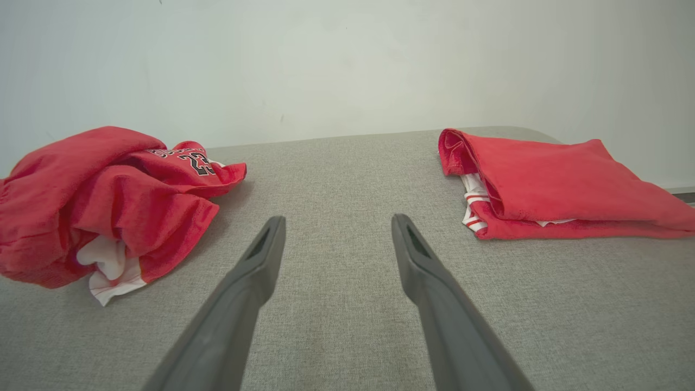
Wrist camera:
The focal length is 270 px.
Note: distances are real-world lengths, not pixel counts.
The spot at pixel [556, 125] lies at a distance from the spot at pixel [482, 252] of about 61 cm.
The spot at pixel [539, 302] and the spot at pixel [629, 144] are 78 cm apart.
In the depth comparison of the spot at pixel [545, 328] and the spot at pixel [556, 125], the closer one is the spot at pixel [545, 328].
